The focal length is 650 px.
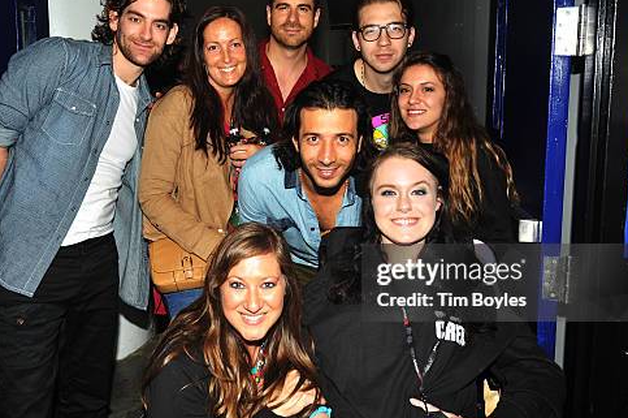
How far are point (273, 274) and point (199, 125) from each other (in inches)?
31.5

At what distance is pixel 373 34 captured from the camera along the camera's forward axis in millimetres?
2570

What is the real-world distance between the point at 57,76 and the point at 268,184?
2.59 ft

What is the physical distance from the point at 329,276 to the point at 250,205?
448mm

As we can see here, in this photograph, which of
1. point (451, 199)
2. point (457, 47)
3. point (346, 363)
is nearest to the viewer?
point (346, 363)

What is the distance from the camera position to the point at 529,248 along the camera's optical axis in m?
2.18

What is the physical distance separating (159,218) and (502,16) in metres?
1.59

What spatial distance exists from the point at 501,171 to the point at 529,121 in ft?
0.64

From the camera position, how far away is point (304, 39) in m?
2.87

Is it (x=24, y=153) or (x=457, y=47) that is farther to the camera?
(x=457, y=47)

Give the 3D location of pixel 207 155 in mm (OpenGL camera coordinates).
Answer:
(-393, 197, -2378)

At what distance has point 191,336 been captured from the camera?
1753 millimetres

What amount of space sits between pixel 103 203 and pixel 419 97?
3.94ft

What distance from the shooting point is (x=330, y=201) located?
221 cm

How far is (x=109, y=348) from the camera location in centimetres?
254

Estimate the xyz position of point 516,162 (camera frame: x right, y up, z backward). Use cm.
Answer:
(75, 17, -242)

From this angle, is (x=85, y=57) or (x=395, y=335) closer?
(x=395, y=335)

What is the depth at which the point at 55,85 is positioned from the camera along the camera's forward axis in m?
2.13

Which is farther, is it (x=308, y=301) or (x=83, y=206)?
(x=83, y=206)

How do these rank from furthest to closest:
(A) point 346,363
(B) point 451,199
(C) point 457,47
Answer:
(C) point 457,47, (B) point 451,199, (A) point 346,363

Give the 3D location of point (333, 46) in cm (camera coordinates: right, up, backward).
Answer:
(32, 270, -1076)

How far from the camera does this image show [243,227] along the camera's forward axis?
1824 millimetres

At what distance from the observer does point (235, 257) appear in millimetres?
1776
